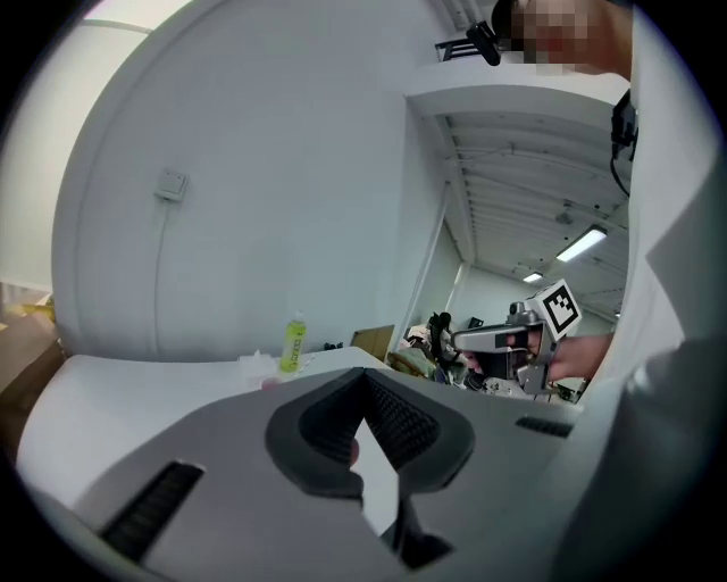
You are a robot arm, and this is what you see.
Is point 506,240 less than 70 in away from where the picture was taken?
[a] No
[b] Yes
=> a
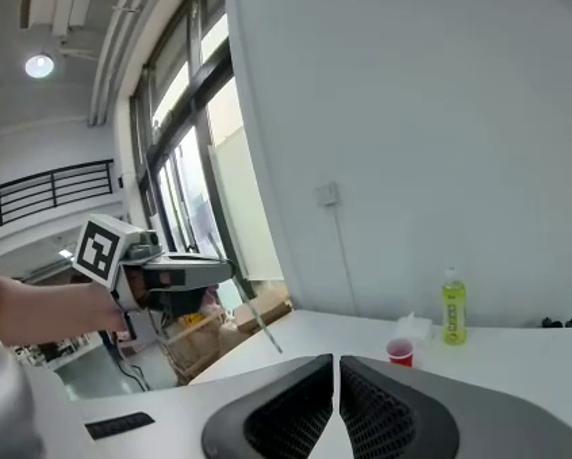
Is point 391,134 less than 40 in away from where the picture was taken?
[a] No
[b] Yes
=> b
